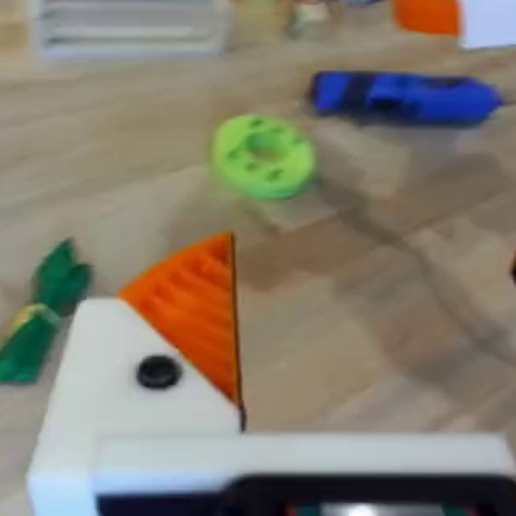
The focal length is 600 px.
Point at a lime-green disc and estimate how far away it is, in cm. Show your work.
Position in the image: (264, 158)
Endpoints: (213, 157), (315, 157)
Span in the image = 315 − 213 = 102 px
Physical span ≈ 9.0 cm
Distance from the camera = focal length × physical span / span in the image = 600 × 9.0 / 102 = 52.9 cm
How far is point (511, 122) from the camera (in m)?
0.66
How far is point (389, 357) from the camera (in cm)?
43.6
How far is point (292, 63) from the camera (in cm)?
63.6
